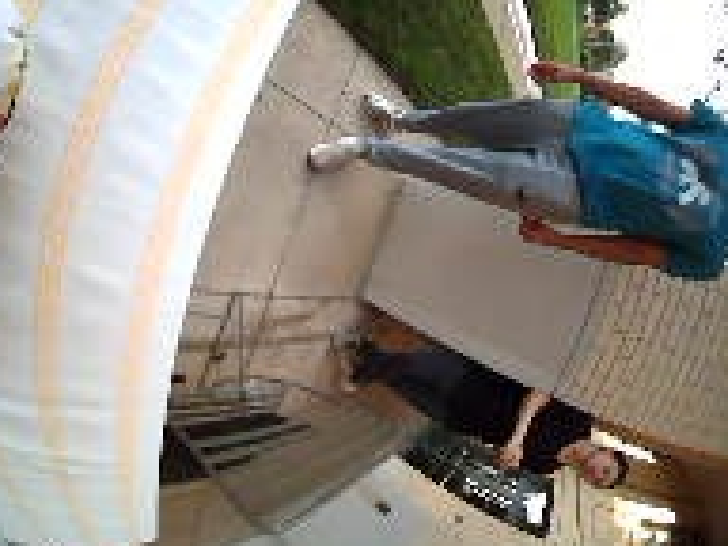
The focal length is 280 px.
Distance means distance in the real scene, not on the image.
distance from point column 479, row 290 to point column 85, row 278 is roughly 1486 millimetres
Taking depth into account, point column 547, row 381 and point column 331, row 236 are 1237 millimetres apart.
The picture puts point column 233, row 271 at a depth of 1046 millimetres.
